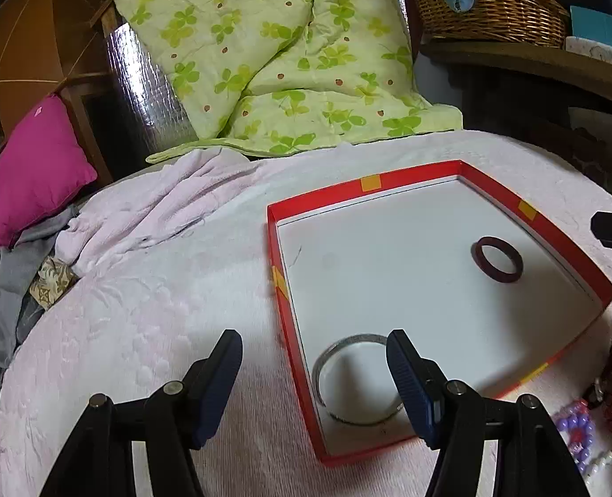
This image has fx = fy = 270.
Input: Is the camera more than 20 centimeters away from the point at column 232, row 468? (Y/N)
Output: N
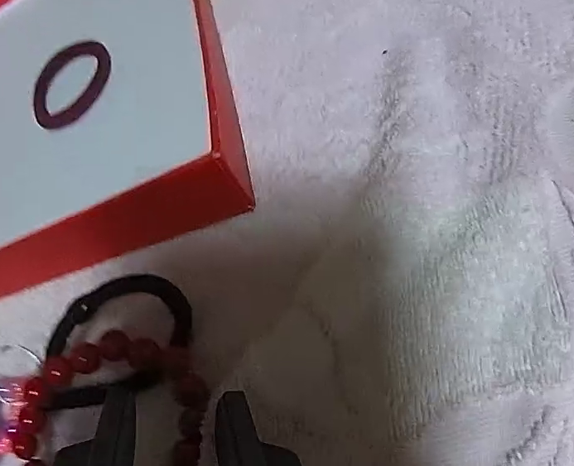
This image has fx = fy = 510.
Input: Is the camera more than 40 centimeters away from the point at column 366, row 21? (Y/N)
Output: N
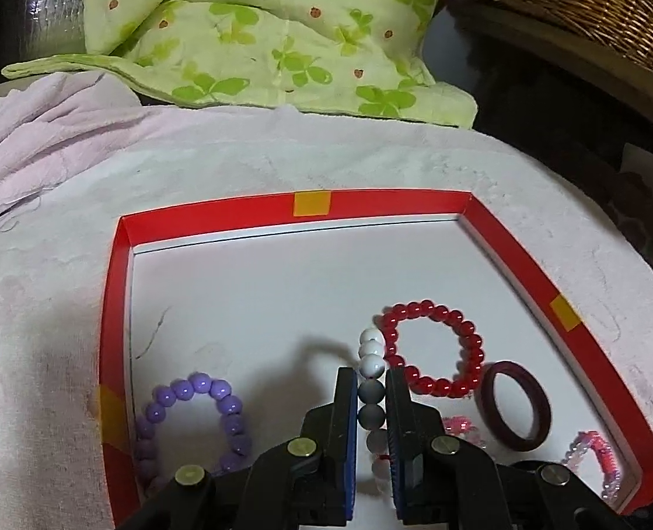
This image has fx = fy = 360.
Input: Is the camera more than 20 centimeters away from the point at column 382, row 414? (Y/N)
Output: N
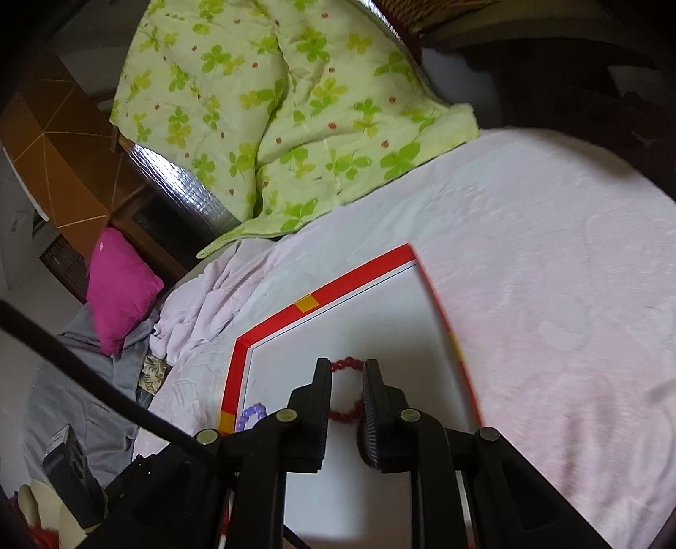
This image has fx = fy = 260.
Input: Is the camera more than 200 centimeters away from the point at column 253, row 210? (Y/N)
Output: N
